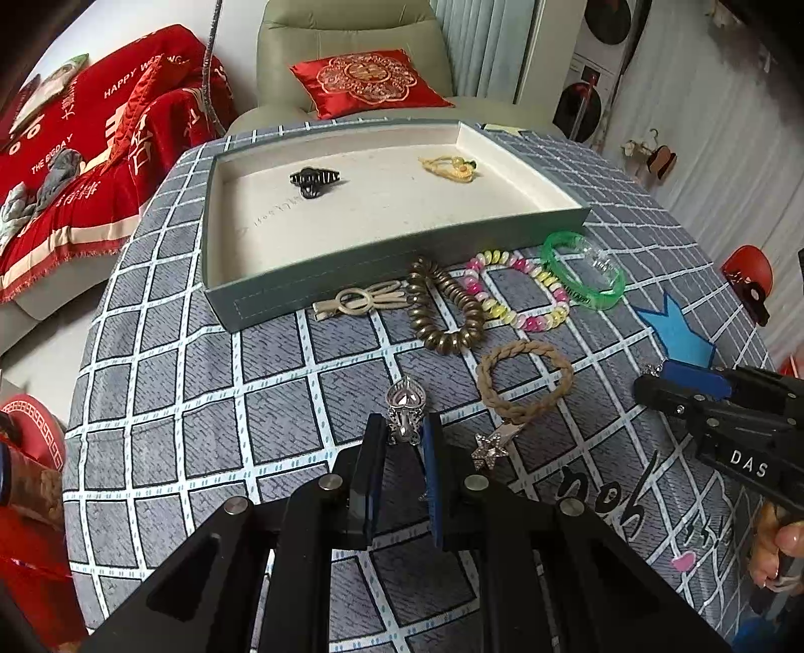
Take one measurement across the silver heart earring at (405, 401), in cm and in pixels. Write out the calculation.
Actual size ≈ 3.0 cm
Edge pixels: (399, 440), (410, 377)
Size in pixels = √((410 − 399)² + (440 − 377)²) = 64 px
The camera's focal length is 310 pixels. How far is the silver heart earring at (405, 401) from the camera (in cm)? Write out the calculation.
Depth = focal length × actual size ÷ size in pixels = 310 × 3.0 ÷ 64 = 14.5 cm
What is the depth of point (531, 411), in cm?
13.9
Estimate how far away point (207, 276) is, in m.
0.134
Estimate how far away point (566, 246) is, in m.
0.232
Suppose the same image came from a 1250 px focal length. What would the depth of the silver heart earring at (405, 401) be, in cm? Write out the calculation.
Depth = focal length × actual size ÷ size in pixels = 1250 × 3.0 ÷ 64 = 58.6 cm
